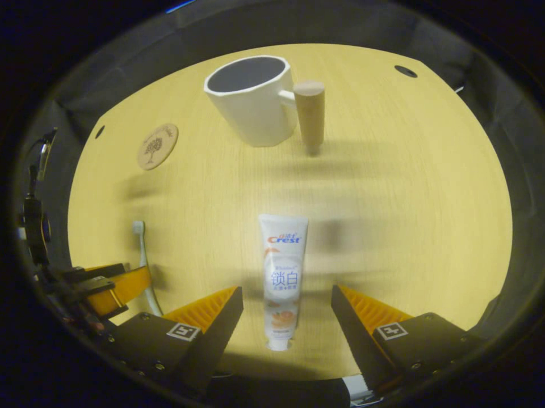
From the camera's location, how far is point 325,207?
0.592ft

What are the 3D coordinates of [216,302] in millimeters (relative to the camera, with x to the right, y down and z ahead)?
(-42, 79, 107)

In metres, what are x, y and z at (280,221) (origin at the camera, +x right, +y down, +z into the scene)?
(0.007, 0.019, 0.174)

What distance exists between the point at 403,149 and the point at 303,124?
0.139 m

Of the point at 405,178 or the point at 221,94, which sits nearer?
the point at 221,94

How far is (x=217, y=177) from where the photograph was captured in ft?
0.685

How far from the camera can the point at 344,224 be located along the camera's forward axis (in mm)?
173

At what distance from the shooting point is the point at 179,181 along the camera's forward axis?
0.217m

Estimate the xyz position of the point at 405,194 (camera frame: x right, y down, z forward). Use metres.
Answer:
(0.147, -0.013, 0.165)

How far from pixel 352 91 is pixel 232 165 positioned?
0.216 metres

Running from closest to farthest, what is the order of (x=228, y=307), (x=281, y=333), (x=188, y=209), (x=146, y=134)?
1. (x=228, y=307)
2. (x=281, y=333)
3. (x=188, y=209)
4. (x=146, y=134)

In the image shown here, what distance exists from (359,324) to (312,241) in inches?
4.23

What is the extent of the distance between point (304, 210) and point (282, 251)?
0.053m

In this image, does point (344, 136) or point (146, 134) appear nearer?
point (344, 136)

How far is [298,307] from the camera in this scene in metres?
0.164

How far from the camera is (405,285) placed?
0.472 feet

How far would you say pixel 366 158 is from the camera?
18.2cm

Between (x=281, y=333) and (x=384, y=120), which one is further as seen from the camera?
(x=384, y=120)

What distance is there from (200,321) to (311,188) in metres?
0.167

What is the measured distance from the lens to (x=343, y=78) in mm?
215

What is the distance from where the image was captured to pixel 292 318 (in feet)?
0.478

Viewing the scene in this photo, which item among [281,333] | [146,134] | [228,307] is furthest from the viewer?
[146,134]

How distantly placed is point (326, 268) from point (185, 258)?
163 mm
